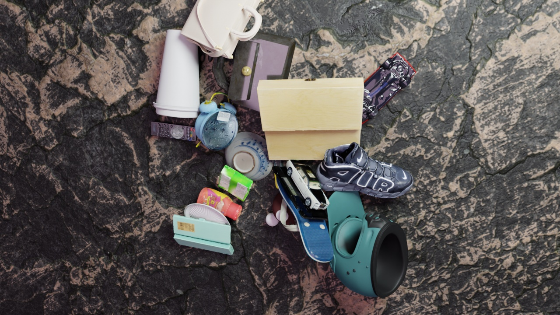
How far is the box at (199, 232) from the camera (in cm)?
124.1
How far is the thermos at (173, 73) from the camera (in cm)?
108.9
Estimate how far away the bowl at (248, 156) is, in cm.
114.7
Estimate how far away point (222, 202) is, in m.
1.189
